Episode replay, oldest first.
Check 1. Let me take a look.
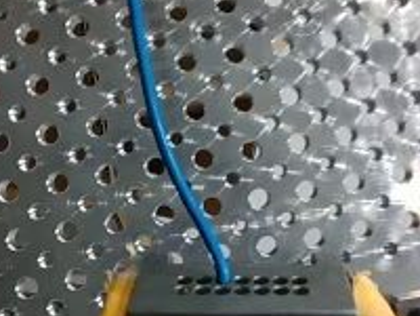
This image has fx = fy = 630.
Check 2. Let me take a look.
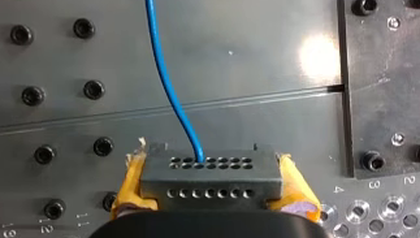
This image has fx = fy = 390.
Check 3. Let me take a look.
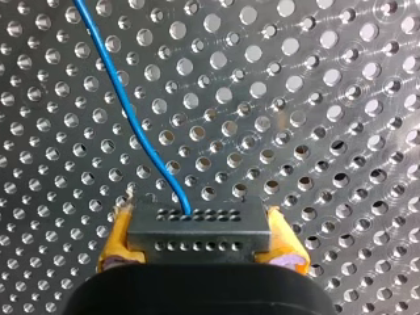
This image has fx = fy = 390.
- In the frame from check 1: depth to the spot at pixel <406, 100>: 26.0 cm
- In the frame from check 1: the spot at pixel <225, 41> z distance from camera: 26.0 cm
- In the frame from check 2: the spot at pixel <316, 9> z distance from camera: 20.0 cm
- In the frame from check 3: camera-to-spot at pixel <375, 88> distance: 22.0 cm
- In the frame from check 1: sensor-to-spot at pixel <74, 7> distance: 26.0 cm
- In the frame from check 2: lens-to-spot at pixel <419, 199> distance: 22.1 cm
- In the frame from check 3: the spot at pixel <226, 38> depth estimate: 22.3 cm
